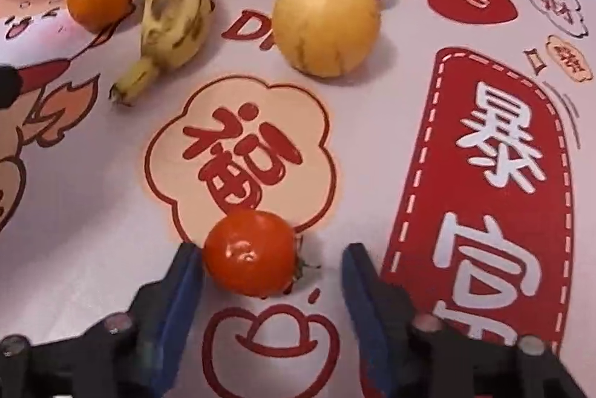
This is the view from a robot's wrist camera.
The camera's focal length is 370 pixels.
When handing tools across in bottom-to-top image order, which of the tomato at (251, 248) or the banana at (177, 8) passes over last?
A) the banana
B) the tomato
A
Splitting the photo down the middle, which half would be wrong to throw away if the banana is needed, left or right?
A) left
B) right
A
If something moved straight from the lens to each object at the same pace, which trip, to the banana or the tomato at (251, 248), would be quicker?
A) the tomato
B) the banana
A
Which side of the banana would you tap to send it toward the middle of the picture, right or left?
A) left
B) right
A
